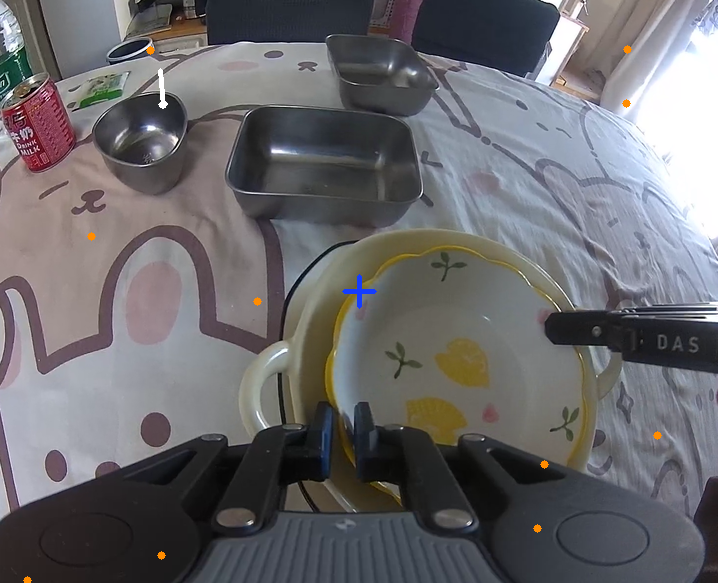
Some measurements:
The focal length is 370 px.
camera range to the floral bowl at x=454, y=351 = 20.4 cm
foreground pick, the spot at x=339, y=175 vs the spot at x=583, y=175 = the spot at x=339, y=175
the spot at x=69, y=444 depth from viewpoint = 16.7 cm
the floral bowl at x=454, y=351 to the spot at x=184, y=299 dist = 17.7 cm
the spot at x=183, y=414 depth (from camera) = 19.6 cm
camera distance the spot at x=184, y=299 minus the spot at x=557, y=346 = 3.8 cm
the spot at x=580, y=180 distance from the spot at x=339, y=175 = 31.7 cm
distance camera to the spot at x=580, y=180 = 39.6 cm
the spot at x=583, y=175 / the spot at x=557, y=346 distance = 33.7 cm
